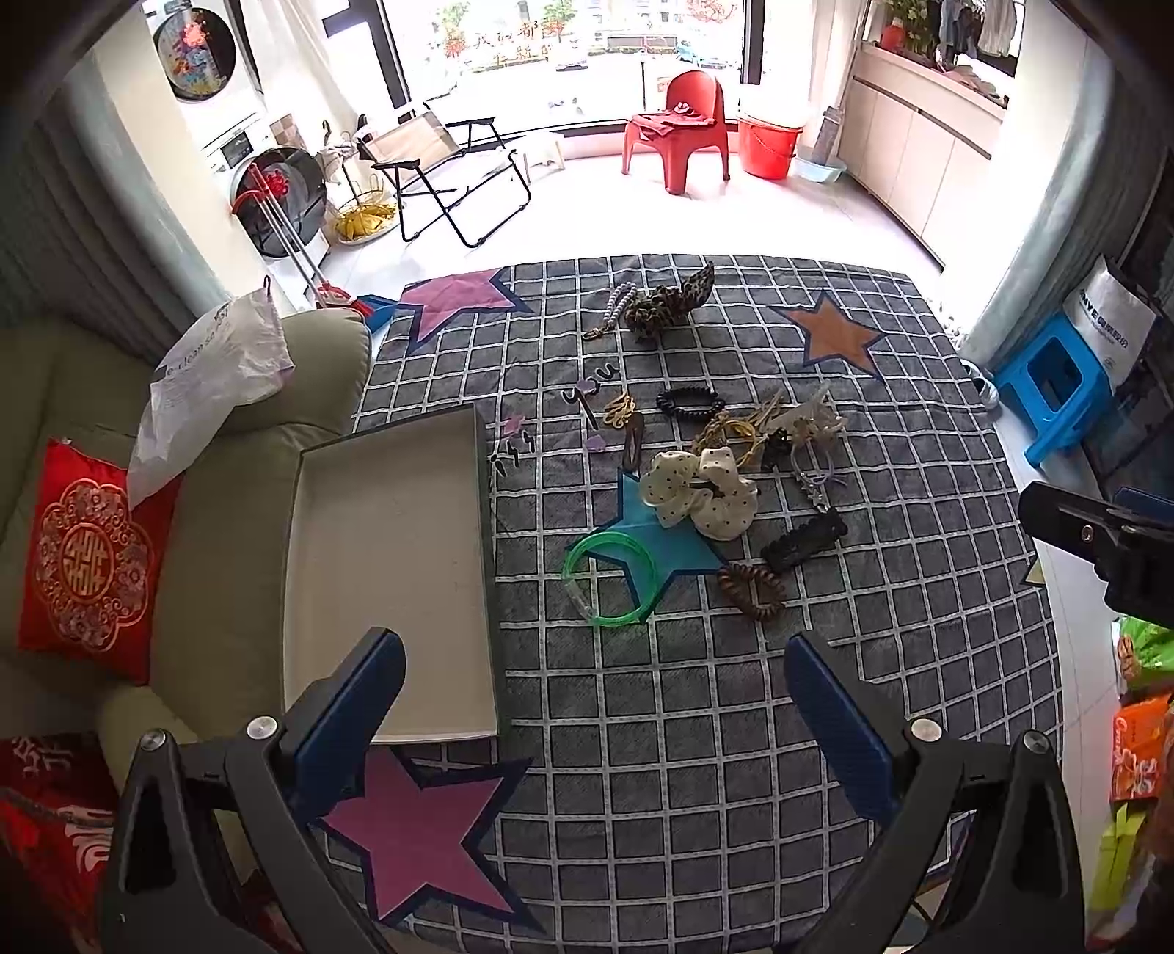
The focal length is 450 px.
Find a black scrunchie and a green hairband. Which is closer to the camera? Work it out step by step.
Black scrunchie: at (666, 402), depth: about 42.7 cm
Green hairband: at (601, 538), depth: about 37.9 cm
Comparison: 37.9 < 42.7
Answer: green hairband
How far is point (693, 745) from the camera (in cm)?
30.3
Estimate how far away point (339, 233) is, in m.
1.75
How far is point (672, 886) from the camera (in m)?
0.25
